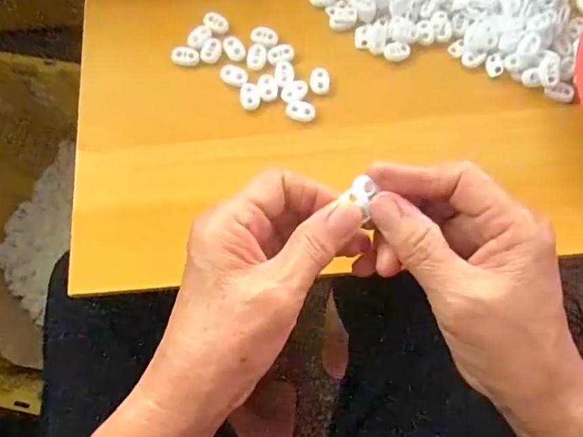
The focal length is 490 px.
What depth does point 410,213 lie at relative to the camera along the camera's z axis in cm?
23.9

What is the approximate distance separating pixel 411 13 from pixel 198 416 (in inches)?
13.95

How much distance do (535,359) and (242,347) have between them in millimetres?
126

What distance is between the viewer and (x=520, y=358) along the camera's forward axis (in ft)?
0.702

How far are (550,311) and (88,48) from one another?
37.9 centimetres

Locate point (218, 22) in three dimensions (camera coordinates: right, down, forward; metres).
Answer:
(-0.061, -0.164, 0.413)

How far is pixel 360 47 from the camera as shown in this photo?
1.341ft

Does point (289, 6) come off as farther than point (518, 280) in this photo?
Yes

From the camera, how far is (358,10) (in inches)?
16.26

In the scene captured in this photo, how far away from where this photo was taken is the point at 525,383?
0.216 meters

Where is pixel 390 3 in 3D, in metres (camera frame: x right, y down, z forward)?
(0.083, -0.179, 0.411)

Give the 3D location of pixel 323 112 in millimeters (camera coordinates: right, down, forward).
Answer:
(26, -84, 393)

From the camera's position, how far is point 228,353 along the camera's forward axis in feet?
0.690

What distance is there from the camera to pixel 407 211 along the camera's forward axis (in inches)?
9.44

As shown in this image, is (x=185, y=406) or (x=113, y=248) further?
(x=113, y=248)

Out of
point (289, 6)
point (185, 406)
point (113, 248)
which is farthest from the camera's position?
point (289, 6)

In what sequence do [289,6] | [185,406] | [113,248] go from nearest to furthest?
[185,406], [113,248], [289,6]

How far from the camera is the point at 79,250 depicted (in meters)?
0.365

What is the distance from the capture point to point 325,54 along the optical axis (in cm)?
40.6

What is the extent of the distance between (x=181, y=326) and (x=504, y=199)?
0.158 m

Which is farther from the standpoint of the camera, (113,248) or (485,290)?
(113,248)

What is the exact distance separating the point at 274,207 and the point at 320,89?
0.184 meters

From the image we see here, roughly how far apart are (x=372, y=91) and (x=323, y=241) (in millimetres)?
203
